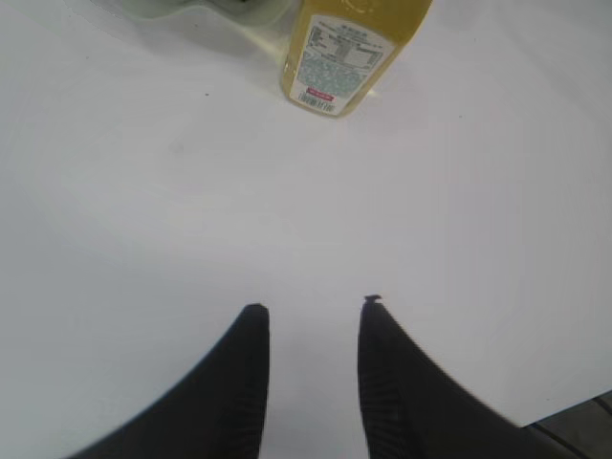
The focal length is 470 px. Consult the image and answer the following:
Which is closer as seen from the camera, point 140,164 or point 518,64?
point 140,164

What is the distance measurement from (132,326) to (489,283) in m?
0.255

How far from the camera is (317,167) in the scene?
1.109 ft

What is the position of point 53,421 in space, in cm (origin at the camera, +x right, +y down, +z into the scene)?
(-15.7, 12.8, 29.4)

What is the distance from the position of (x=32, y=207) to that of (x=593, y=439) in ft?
1.450

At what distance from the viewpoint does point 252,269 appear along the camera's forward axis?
323mm

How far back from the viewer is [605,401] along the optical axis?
364mm

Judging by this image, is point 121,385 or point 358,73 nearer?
point 358,73

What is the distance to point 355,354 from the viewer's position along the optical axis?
0.331 m

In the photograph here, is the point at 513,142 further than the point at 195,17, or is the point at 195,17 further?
the point at 513,142

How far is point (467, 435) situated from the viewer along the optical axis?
0.066 meters

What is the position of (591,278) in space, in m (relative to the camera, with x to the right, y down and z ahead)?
(0.221, 0.050, 0.369)

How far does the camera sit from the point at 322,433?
322mm

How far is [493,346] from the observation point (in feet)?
1.148

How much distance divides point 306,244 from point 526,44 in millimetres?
238

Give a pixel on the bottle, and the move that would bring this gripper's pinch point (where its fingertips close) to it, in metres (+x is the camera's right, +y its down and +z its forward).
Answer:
(344,49), offset (0.017, -0.116, 0.119)

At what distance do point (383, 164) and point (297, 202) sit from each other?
7.1cm

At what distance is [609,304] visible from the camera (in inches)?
14.55
